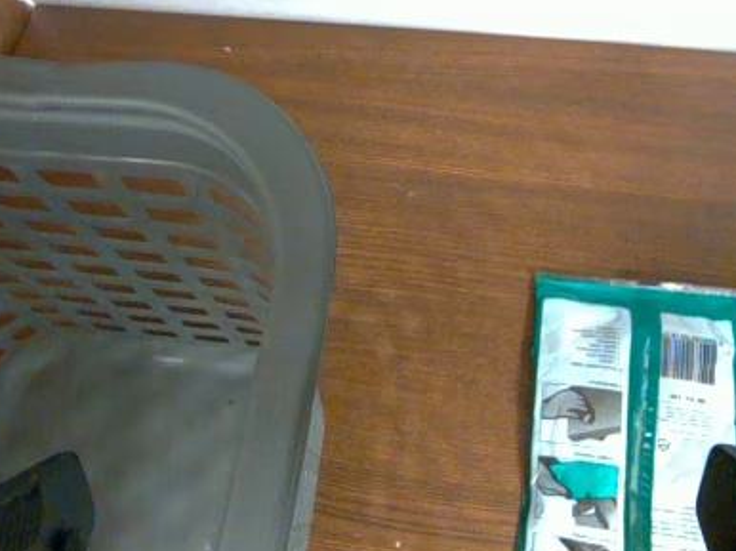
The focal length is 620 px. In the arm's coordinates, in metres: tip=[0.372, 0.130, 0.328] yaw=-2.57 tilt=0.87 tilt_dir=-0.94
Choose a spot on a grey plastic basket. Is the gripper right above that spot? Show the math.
Grey plastic basket: pixel (60, 218)
Where the gripper would land: (430, 523)
Offset right in the picture ≈ -0.154 m
Offset up in the picture ≈ 0.117 m
Picture right, in the arm's axes = (cos(yaw), sin(yaw)) = (cos(-2.57), sin(-2.57)) = (-0.841, -0.541)
Picture up, in the arm's axes = (-sin(yaw), cos(yaw)) = (0.541, -0.841)
Move = offset right × picture right + offset up × picture up = -0.154 × (-0.841, -0.541) + 0.117 × (0.541, -0.841) = (0.193, -0.015) m
New position = tip + move = (0.372, 0.130) + (0.193, -0.015) = (0.565, 0.115) m
Distance to move = √(0.193² + (-0.015)²) = 0.194 m
Lined up (within 0.02 m)? 0.194 ≥ 0.02, so no
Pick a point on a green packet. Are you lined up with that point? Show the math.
Green packet: pixel (635, 342)
Where the gripper would land: (430, 523)
Offset right in the picture ≈ 0.143 m
Offset up in the picture ≈ 0.116 m
Picture right, in the arm's axes = (cos(yaw), sin(yaw)) = (cos(-2.57), sin(-2.57)) = (-0.841, -0.541)
Picture up, in the arm's axes = (-sin(yaw), cos(yaw)) = (0.541, -0.841)
Move = offset right × picture right + offset up × picture up = 0.143 × (-0.841, -0.541) + 0.116 × (0.541, -0.841) = (-0.058, -0.175) m
New position = tip + move = (0.372, 0.130) + (-0.058, -0.175) = (0.314, -0.045) m
Distance to move = √((-0.058)² + (-0.175)²) = 0.184 m
Lined up (within 0.02 m)? 0.184 ≥ 0.02, so no
